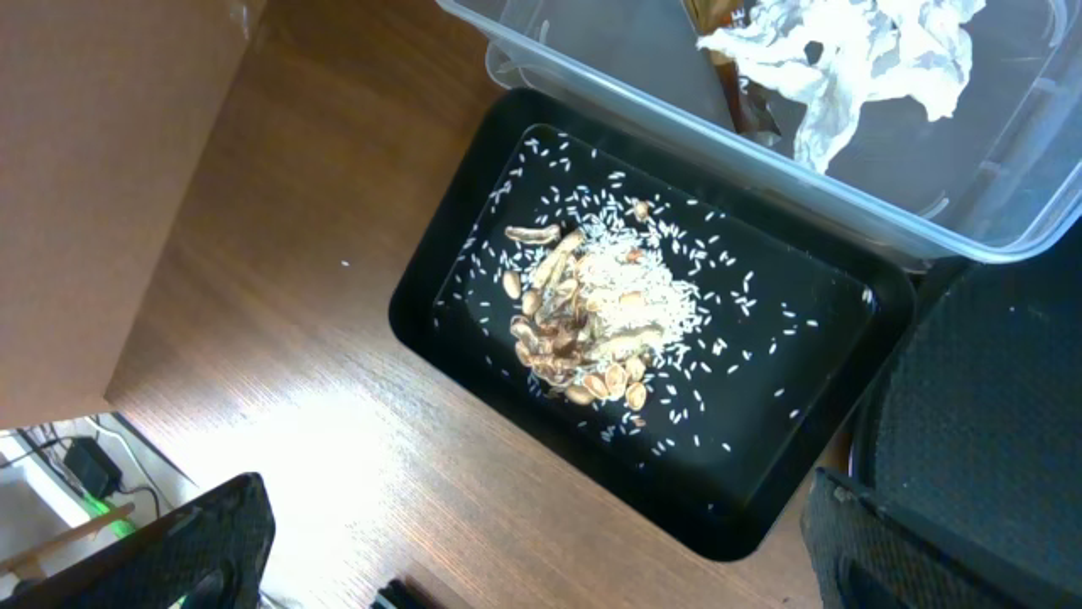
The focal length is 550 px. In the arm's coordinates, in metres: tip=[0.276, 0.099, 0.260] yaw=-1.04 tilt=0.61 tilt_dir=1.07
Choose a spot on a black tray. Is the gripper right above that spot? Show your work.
Black tray: at (712, 489)
Where the gripper would land: (683, 382)
Error right in the picture: about 0.018 m
Error up in the picture: about -0.065 m
Picture right, in the arm's axes = (cos(yaw), sin(yaw)) = (cos(-1.04), sin(-1.04)) = (0.506, -0.862)
Picture up, in the arm's axes = (-sin(yaw), cos(yaw)) = (0.862, 0.506)
Move = error right * picture right + error up * picture up = 0.018 * (0.506, -0.862) + (-0.065) * (0.862, 0.506) = (-0.047, -0.048) m
Target = tip + move = (0.276, 0.099) + (-0.047, -0.048) = (0.229, 0.051) m
Length of the move = sqrt((-0.047)^2 + (-0.048)^2) = 0.067 m
Lined up (within 0.02 m)? 0.067 >= 0.02, so no
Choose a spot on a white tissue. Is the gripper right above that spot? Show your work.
White tissue: at (896, 43)
Where the gripper would land: (683, 382)
Error right in the picture: about 0.112 m
Error up in the picture: about 0.180 m
Picture right, in the arm's axes = (cos(yaw), sin(yaw)) = (cos(-1.04), sin(-1.04)) = (0.506, -0.862)
Picture up, in the arm's axes = (-sin(yaw), cos(yaw)) = (0.862, 0.506)
Move = error right * picture right + error up * picture up = 0.112 * (0.506, -0.862) + 0.180 * (0.862, 0.506) = (0.212, -0.005) m
Target = tip + move = (0.276, 0.099) + (0.212, -0.005) = (0.488, 0.094) m
Length of the move = sqrt(0.212^2 + (-0.005)^2) = 0.212 m
Lined up (within 0.02 m)? 0.212 >= 0.02, so no
